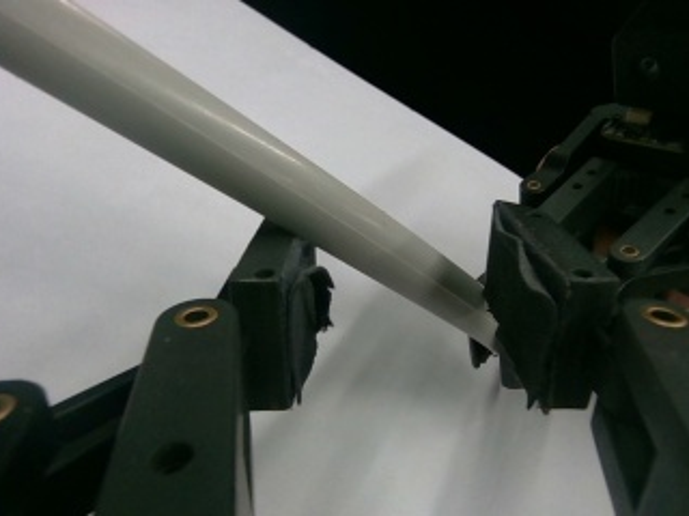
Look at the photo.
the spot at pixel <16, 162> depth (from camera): 205 mm
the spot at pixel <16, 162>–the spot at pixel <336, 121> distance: 233 mm
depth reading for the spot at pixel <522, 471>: 186 mm
